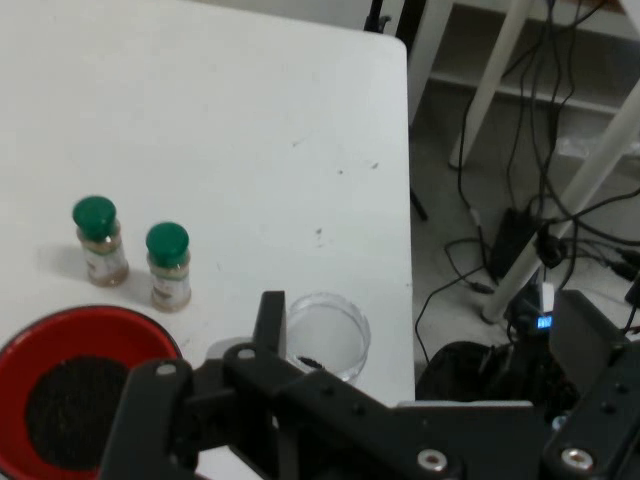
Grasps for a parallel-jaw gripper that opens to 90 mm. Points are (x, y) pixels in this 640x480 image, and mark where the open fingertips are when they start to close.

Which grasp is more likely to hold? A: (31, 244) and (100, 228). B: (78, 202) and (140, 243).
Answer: B

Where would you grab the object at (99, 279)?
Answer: [[64, 238], [132, 225]]

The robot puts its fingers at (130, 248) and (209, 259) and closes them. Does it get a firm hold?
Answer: Yes

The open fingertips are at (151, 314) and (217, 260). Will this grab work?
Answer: No

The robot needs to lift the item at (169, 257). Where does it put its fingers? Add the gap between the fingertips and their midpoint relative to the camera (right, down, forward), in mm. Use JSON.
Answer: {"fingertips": [[134, 261], [201, 255]], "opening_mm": 58, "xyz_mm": [-138, 17, 548]}

